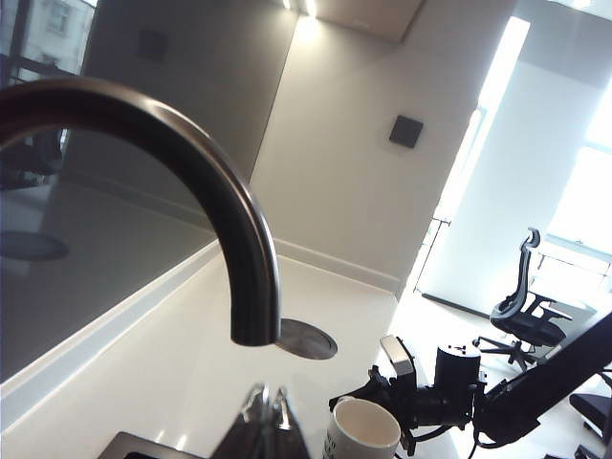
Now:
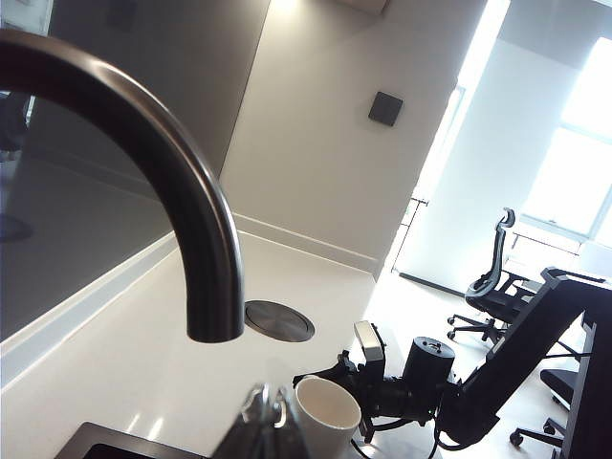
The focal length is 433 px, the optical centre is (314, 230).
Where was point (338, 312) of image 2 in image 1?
[360, 331]
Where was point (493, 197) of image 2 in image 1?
[517, 218]
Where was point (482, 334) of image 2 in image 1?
[508, 356]
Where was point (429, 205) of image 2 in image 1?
[452, 225]
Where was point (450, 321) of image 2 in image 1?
[475, 343]
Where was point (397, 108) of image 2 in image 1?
[417, 131]
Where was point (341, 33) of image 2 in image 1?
[362, 60]
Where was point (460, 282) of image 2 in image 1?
[484, 304]
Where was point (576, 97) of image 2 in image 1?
[600, 116]
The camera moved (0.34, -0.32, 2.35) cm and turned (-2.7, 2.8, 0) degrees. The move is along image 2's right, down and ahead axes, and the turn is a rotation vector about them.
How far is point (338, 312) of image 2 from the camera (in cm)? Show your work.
In image 1: (360, 331)
Lens distortion: small
Corrected for the turn = (360, 331) rotated by (2.7, -2.8, 0) degrees = (338, 309)
Parallax in y = 309 − 312 = -3 px, too small to triangulate
Depth by eye ≈ 103.5 cm
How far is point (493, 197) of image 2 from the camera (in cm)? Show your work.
In image 1: (517, 218)
Lens distortion: small
Corrected for the turn = (517, 218) rotated by (2.7, -2.8, 0) degrees = (492, 198)
Parallax in x = 492 − 493 = -1 px, too small to triangulate
Depth by eye ≈ 361.5 cm
